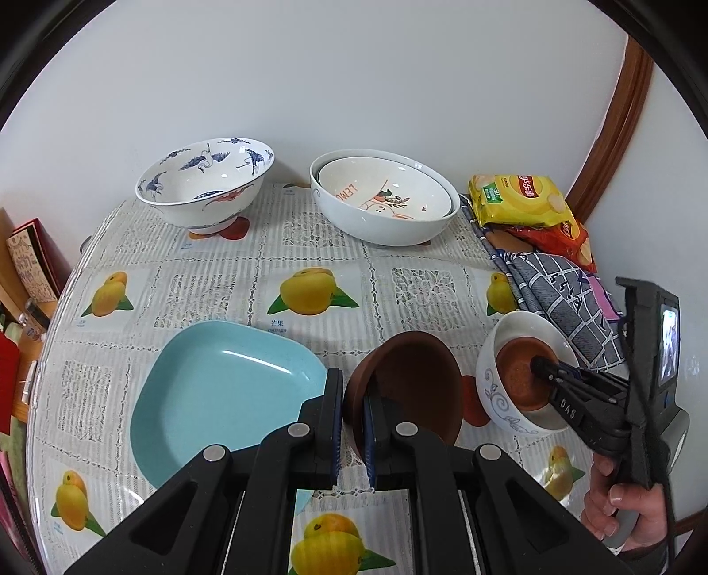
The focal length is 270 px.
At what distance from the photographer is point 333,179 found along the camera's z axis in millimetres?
351

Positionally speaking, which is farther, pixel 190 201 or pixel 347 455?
pixel 190 201

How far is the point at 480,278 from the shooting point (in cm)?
32.1

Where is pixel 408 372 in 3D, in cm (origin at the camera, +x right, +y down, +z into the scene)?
(3.0, 3.3, 13.6)

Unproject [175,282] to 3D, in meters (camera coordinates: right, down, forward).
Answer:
(-0.190, -0.028, 0.253)

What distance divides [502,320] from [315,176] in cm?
27.0

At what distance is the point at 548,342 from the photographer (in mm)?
225

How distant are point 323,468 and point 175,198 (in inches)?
15.21

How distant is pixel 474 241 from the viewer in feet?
1.24

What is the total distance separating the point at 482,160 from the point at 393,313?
371 millimetres

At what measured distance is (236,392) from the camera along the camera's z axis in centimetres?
19.1

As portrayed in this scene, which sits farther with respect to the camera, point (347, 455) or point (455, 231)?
point (455, 231)

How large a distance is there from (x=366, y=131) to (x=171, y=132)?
309 mm

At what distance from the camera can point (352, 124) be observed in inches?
13.63

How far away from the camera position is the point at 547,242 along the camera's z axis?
0.38 metres

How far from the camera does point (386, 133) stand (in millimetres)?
363

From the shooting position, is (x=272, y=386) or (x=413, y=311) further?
(x=413, y=311)
